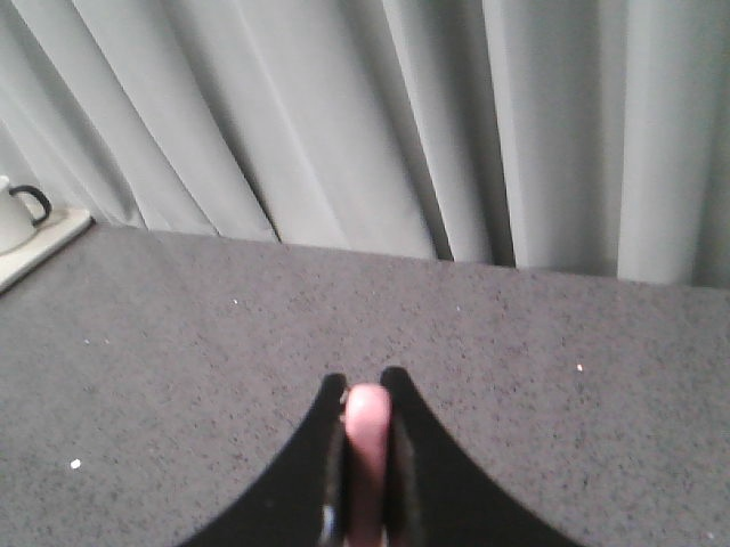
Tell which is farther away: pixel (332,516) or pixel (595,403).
Pixel (595,403).
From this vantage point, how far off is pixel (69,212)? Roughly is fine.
0.90 meters.
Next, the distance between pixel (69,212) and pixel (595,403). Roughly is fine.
0.84 meters.
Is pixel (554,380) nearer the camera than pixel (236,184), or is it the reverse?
Pixel (554,380).
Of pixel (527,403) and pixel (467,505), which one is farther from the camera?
Pixel (527,403).
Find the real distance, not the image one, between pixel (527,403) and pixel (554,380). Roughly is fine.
0.03 meters.
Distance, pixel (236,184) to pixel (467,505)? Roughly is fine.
0.57 meters.
